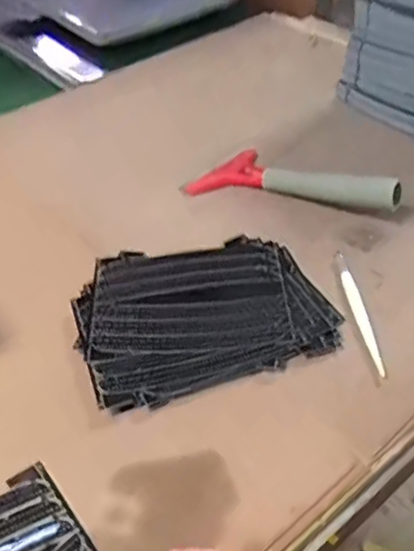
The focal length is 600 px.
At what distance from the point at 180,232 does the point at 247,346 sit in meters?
0.170

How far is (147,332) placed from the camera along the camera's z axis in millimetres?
463

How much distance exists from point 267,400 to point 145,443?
90mm

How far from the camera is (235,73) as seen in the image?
85.9cm

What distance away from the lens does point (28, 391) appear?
0.443 m

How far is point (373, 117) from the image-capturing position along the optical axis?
0.715 meters

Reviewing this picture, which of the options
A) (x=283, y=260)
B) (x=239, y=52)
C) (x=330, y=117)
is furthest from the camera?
(x=239, y=52)

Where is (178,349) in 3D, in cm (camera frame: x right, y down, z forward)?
(-2.1, 5.6, 44.8)

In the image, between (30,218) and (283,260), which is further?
(30,218)

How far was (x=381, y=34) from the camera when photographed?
0.674 m

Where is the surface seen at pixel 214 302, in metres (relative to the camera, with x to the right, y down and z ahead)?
(0.006, 0.022, 0.483)

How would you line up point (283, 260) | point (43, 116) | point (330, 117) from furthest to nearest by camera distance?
point (43, 116), point (330, 117), point (283, 260)

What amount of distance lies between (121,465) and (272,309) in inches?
6.52

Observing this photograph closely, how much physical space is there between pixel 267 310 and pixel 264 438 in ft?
0.362

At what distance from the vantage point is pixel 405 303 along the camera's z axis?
1.593ft

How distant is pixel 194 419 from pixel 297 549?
11.1 centimetres

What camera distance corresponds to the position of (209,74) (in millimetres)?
855

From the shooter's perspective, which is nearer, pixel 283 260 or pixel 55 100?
pixel 283 260

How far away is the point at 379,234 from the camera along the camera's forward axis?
0.548 metres

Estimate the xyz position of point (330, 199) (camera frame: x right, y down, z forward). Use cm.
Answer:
(12.2, -7.4, 58.4)

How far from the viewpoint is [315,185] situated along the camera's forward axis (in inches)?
23.23

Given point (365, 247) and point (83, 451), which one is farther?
point (365, 247)

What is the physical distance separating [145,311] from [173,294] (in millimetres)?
30
